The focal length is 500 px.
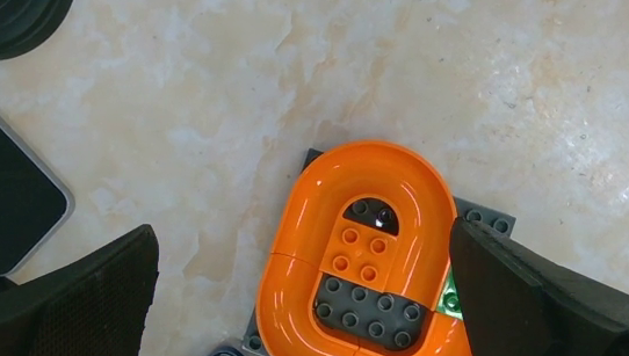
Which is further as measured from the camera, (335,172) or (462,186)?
(462,186)

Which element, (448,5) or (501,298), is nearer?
(501,298)

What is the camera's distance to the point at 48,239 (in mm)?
319

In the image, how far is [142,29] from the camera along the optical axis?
1.044ft

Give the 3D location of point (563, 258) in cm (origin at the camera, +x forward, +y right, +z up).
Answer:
(29.8, 14.7, -4.7)

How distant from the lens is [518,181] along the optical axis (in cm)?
30.0

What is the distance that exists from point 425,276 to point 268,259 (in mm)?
87

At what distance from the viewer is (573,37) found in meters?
0.300

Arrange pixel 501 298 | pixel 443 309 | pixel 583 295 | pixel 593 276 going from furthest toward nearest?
pixel 593 276
pixel 443 309
pixel 501 298
pixel 583 295

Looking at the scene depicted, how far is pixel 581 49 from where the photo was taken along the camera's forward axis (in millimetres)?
300

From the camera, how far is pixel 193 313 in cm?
31.1

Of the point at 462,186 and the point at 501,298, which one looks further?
the point at 462,186

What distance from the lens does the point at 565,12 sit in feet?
0.986

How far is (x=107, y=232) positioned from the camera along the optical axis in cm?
31.6

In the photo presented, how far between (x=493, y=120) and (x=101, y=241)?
25.5 centimetres

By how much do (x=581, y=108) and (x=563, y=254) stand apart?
8.8 centimetres

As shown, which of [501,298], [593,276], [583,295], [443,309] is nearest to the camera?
[583,295]

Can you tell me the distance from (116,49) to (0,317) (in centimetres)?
27.4

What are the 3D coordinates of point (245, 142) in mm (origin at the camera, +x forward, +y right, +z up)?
(312, -43, 22)

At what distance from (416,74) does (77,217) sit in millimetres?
231

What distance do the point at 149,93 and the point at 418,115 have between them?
0.556 ft

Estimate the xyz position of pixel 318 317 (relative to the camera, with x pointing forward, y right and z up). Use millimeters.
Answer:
(289, 2, -80)

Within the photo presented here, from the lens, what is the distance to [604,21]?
29.9 centimetres
